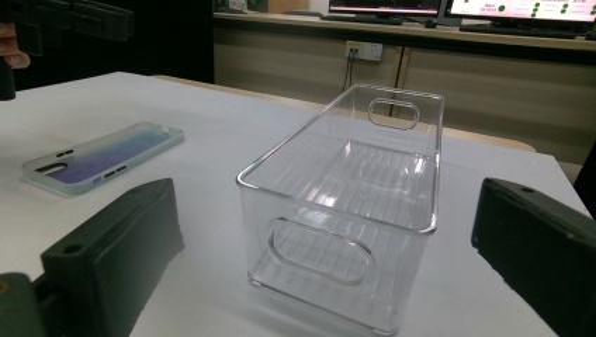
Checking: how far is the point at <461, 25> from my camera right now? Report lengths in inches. 57.8 inches
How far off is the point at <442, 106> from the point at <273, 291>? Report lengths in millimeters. 234 millimeters
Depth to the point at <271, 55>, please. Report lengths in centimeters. 163.5 centimeters
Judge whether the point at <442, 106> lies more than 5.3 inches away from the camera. yes
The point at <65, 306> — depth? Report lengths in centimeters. 5.3 centimeters
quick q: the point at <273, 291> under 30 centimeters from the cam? yes
